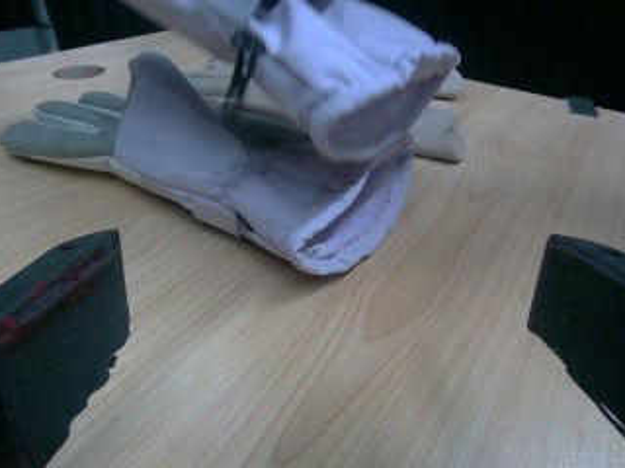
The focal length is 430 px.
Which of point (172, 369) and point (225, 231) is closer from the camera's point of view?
point (172, 369)

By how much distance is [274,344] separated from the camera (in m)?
0.16

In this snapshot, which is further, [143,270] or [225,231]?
[225,231]

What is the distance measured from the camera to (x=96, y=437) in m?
0.12

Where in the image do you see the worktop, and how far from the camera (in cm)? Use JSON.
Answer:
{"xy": [420, 322], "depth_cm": 17.4}

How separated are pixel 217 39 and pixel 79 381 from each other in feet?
0.52

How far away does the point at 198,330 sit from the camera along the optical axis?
0.532 feet

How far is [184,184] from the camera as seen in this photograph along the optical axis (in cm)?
21.2

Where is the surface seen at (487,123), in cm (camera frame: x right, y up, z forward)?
(14.1, 9.0, 35.3)

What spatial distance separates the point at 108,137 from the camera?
23.9 centimetres

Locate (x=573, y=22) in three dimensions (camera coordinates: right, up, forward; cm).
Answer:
(24.9, 20.3, 41.8)

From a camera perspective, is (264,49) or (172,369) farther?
(264,49)

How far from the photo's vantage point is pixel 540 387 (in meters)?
0.15

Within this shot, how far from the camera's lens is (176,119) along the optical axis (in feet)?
0.76

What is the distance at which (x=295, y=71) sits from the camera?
164mm

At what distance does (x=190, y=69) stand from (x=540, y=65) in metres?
0.36

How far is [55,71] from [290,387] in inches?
16.43

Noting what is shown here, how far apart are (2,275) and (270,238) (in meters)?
0.12
